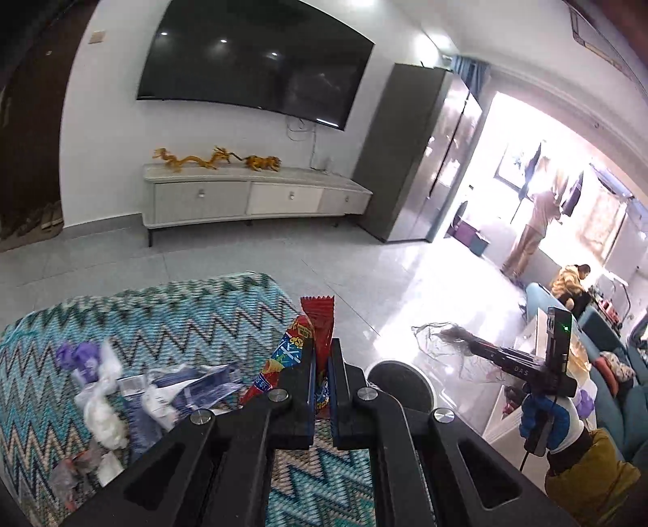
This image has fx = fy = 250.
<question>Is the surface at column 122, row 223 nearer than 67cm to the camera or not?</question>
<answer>Nope.</answer>
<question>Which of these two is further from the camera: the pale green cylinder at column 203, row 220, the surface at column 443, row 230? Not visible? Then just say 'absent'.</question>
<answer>absent</answer>
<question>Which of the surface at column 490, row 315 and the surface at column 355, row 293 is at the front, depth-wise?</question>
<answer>The surface at column 355, row 293.</answer>
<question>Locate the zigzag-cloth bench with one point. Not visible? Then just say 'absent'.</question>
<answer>column 170, row 316</answer>
